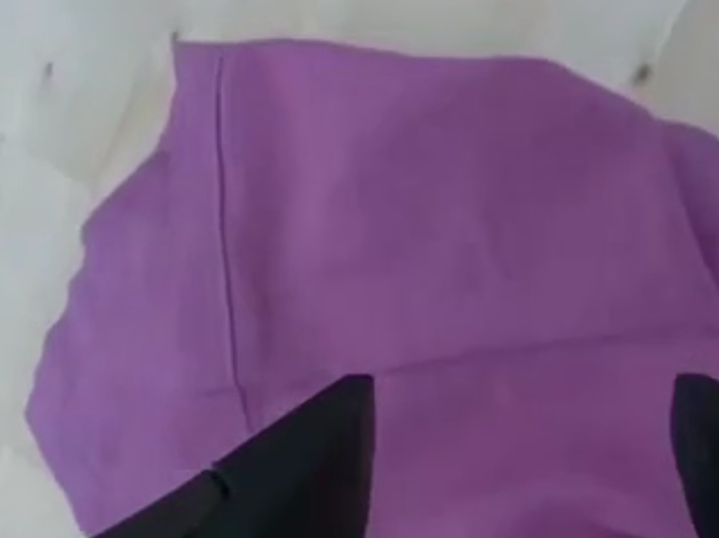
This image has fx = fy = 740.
1. Which of the two, point [124, 124] or the magenta cloth at [409, 302], is further from the camera?
My answer is point [124, 124].
2. Which of the two, point [55, 137] or point [393, 87], is further from the camera?
My answer is point [55, 137].
3. Which of the two, point [81, 477] or point [498, 149], is further from the camera?
My answer is point [81, 477].
4. Measure point [498, 149] to the magenta cloth at [409, 302], straight line.
approx 0.039m
5. How far away does point [325, 99] sit from the point where this was shot?
The depth is 0.165m.
6. Please determine how far apart point [393, 87] and point [475, 495] are.
About 0.090m.
7. I'd like the distance from the camera to point [475, 495].
It's 0.160m away.
8. Give the 3D distance separating point [124, 124] and point [325, 99].
They're about 0.102m apart.
